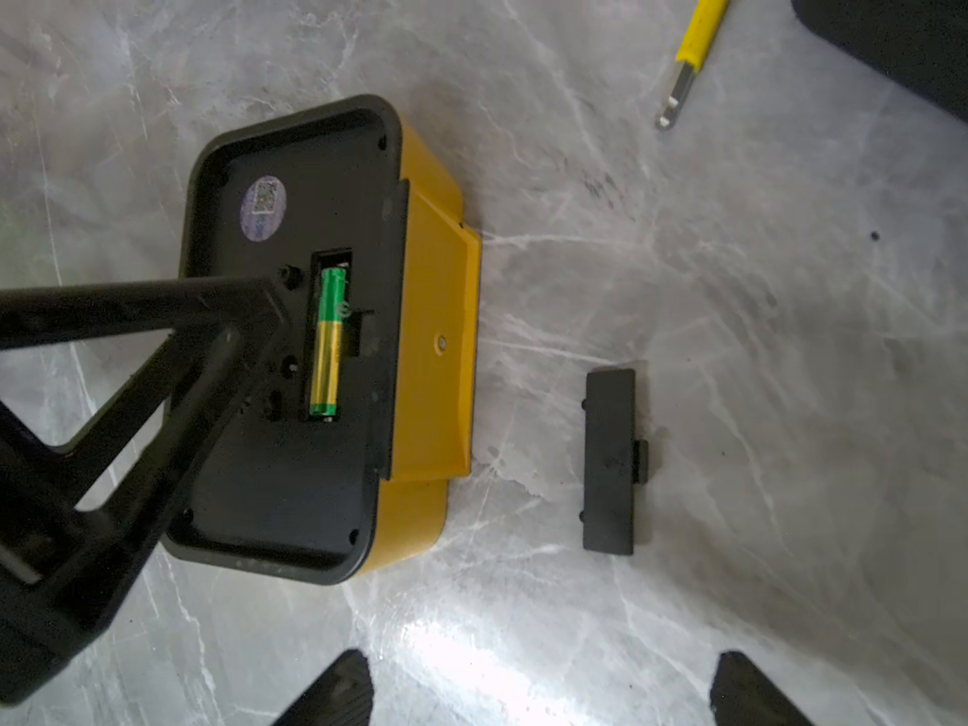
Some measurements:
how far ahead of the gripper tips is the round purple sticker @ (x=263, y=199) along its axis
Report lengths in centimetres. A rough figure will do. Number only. 12
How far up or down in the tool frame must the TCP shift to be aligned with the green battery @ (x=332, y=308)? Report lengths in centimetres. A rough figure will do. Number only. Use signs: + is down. -5
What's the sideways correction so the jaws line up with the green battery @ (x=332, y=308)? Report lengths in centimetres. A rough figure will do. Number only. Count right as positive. -7
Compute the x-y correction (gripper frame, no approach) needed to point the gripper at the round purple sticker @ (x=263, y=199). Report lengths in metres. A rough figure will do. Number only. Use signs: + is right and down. [-0.10, -0.08]
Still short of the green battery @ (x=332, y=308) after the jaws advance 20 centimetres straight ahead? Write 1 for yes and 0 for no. 0
